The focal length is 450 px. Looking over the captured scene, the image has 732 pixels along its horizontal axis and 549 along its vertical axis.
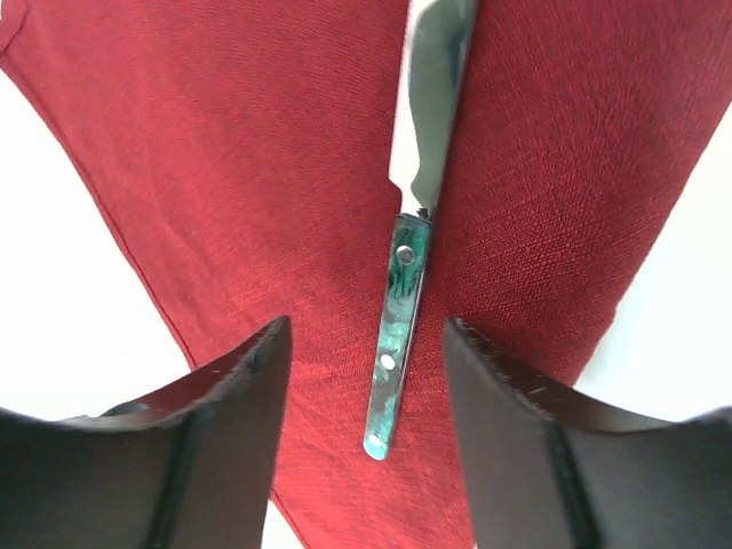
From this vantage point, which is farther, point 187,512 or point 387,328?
point 387,328

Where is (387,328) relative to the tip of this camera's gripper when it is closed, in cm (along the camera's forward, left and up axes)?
(1.5, -0.7, -0.2)

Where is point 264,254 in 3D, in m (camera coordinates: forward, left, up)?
(0.199, 0.047, 0.010)

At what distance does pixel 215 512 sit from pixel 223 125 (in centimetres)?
15.1

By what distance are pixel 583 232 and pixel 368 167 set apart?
69 millimetres

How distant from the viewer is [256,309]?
0.717 feet

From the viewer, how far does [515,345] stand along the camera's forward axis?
13.8cm

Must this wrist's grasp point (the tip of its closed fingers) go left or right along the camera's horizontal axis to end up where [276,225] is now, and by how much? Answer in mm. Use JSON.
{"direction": "left", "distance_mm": 38}

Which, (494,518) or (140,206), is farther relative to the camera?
(140,206)

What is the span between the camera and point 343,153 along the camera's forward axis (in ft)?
0.498

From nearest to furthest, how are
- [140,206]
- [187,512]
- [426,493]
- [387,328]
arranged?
[187,512] < [387,328] < [426,493] < [140,206]

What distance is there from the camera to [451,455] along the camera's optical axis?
0.174 m

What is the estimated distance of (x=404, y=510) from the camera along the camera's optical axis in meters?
0.212

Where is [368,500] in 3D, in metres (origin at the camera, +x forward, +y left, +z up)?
(0.225, 0.001, -0.113)

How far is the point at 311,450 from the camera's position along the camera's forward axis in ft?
0.784

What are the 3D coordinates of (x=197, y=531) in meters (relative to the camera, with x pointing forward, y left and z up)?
(0.075, 0.030, -0.043)

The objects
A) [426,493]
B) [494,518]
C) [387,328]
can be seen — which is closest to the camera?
[494,518]

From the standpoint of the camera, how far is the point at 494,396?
91mm

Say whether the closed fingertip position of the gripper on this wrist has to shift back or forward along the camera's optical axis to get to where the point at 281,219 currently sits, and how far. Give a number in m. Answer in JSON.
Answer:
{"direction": "forward", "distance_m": 0.034}

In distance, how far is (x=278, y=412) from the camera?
0.128 meters

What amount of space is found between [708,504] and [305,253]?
0.157m

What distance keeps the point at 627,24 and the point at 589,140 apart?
0.024 meters

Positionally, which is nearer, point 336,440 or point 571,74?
point 571,74

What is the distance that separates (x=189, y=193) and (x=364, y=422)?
0.136 m

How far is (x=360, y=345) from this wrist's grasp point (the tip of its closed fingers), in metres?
0.035

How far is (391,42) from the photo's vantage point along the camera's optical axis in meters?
0.126

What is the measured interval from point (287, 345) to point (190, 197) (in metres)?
0.114
